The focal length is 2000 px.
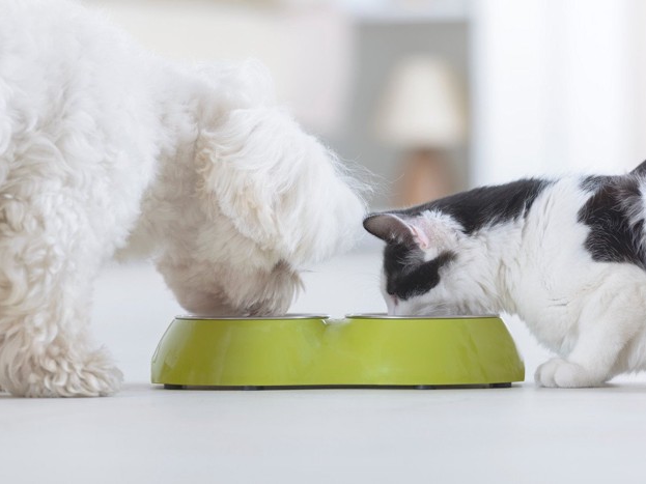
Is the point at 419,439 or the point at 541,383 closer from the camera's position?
the point at 419,439

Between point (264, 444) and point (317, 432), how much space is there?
20 cm

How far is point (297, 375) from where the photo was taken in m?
3.73

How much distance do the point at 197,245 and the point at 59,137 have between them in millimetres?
643

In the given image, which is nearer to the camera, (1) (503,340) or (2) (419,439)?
(2) (419,439)

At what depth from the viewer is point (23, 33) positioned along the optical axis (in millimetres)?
3312

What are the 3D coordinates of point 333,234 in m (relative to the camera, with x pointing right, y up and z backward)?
(0.02, 0.01, -3.84)

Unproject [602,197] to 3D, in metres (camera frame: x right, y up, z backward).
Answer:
(0.54, 0.09, -3.89)

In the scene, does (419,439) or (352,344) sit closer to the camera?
(419,439)

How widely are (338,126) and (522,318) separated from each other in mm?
9299

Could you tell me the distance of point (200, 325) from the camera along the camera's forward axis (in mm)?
3758

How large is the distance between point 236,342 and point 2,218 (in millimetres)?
571

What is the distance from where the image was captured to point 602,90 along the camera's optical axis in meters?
12.5

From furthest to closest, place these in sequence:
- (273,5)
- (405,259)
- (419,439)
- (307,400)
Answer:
(273,5) > (405,259) > (307,400) > (419,439)

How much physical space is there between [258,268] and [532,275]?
56cm

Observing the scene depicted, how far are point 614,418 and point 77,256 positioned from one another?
3.20ft

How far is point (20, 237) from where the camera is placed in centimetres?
327

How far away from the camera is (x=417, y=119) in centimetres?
1325

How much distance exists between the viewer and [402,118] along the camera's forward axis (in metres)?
13.3

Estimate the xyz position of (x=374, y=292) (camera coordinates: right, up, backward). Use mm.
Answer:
(124, -122, -4793)

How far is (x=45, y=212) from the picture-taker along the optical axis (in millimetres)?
3260

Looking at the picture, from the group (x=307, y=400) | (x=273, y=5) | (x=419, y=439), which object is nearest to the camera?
(x=419, y=439)

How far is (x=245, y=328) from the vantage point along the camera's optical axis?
3692mm
